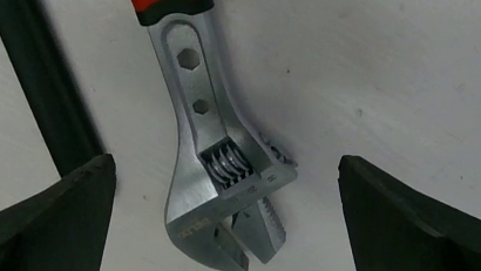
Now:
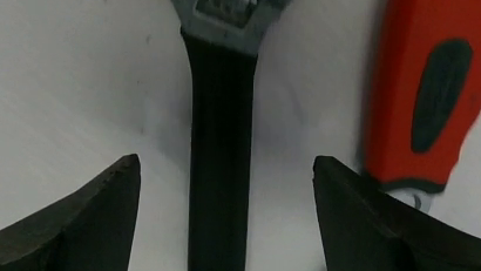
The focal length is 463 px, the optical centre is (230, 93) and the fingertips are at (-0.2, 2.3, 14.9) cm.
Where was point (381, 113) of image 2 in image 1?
out of view
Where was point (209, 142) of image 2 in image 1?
[3, 17]
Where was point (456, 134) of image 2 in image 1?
out of view
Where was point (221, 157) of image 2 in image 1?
[19, 29]
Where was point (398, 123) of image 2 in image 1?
out of view
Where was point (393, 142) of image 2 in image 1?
out of view
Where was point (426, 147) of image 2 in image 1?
out of view
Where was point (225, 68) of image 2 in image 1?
out of view
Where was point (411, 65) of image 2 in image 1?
out of view
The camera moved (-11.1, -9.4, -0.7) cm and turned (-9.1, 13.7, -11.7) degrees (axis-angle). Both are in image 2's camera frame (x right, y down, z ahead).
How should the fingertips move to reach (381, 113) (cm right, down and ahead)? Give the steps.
In image 1: out of view, so can't triangulate
Depth ≈ 14.3 cm
Right of the camera = (x − centre x) × depth ÷ focal length = (381 − 230) × 14.3 ÷ 463 = 4.7 cm
Down from the camera = (y − centre y) × depth ÷ focal length = (113 − 93) × 14.3 ÷ 463 = 0.6 cm
Offset = (right, down, depth) − fingertips = (4.7, 0.6, 14.3) − (-0.2, 2.3, 14.9) = (4.9, -1.7, -0.6) cm
Would closing now pinch that exact spot? maybe
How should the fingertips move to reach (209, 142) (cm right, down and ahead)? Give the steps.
In image 1: (3, 17)
Lens distortion: small
Corrected for the turn = (3, 17) rotated by (9.1, -13.7, 11.7) degrees = (-138, -150)
Shift in x = -138 − 209 = -347 px
Pixels from centre = -138 − 230 = -368 px
Depth = (focal length × move right − pixels from centre × move ahead) ÷ shift = (463 × (-11.1) − (-368) × (-0.7)) ÷ (-347) = (-5139.3 − 257.6) ÷ (-347) = -5396.9 ÷ (-347) = 15.6 cm
Right of the camera = (x − centre x) × depth ÷ focal length = (209 − 230) × 15.6 ÷ 463 = -0.7 cm
Down from the camera = (y − centre y) × depth ÷ focal length = (142 − 93) × 15.6 ÷ 463 = 1.7 cm
Offset = (right, down, depth) − fingertips = (-0.7, 1.7, 15.6) − (-0.2, 2.3, 14.9) = (-0.5, -0.6, 0.7) cm
Would closing now pinch that exact spot? maybe
